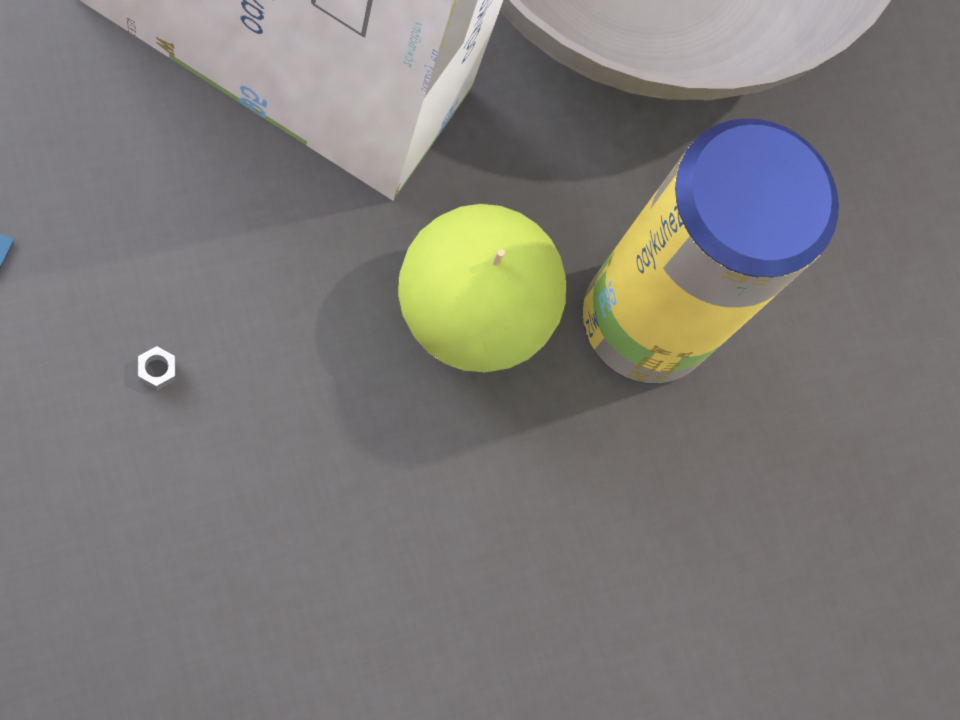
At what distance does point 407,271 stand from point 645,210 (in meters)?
0.09

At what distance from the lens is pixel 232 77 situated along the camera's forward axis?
58.2cm

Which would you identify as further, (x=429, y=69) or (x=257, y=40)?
(x=257, y=40)

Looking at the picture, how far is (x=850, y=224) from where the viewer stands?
62.9cm

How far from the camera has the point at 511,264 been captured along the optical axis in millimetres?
538

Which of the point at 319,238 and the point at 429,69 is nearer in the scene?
the point at 429,69

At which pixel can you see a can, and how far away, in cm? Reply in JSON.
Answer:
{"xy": [710, 249], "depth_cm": 47.0}

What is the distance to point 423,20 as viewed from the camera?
46.8 cm

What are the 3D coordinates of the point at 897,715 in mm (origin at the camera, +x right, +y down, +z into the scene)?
(156, 133, 575)

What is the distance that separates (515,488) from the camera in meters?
0.57

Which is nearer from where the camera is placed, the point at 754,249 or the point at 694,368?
the point at 754,249

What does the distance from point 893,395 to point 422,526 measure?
0.646 ft

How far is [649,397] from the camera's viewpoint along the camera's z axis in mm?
594

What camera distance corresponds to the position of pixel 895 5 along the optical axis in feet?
2.17

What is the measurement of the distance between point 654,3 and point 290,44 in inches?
7.03

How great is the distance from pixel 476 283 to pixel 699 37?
0.17 m

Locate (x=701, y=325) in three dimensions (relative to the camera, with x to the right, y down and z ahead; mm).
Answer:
(75, -12, 520)

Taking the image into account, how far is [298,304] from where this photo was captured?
1.904ft
